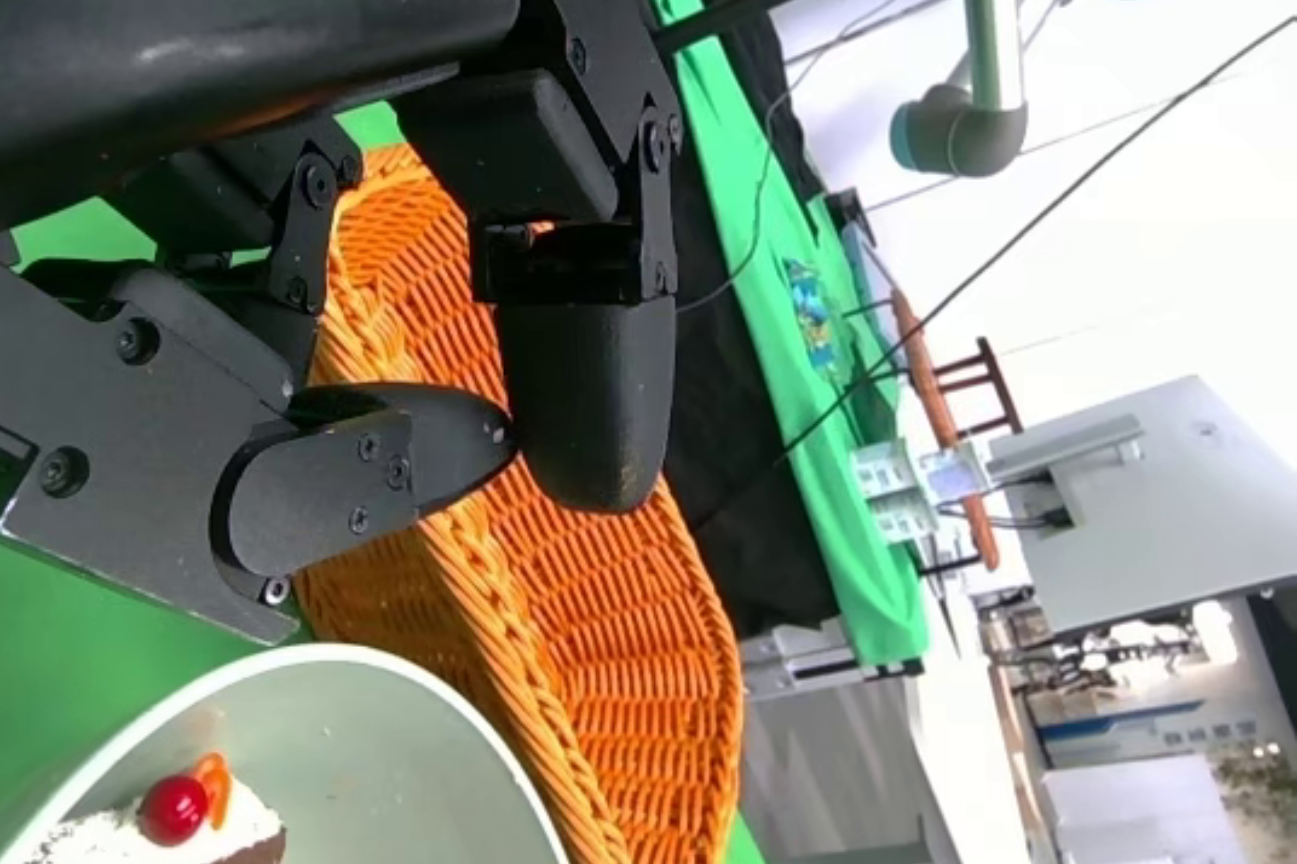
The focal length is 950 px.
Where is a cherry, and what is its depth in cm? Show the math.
Location: (175, 804)
Edge pixels: (151, 787), (196, 831)
Span in the image = √((196 - 151)² + (831 - 787)²) = 63 px
True span ≈ 1.6 cm
Depth = focal length × true span / span in the image = 950 × 1.6 / 63 = 24.1 cm
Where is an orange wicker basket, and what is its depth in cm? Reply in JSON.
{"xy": [579, 625], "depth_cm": 46.4}
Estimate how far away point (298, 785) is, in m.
0.259
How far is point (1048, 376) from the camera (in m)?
2.001
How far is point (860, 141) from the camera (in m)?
1.898
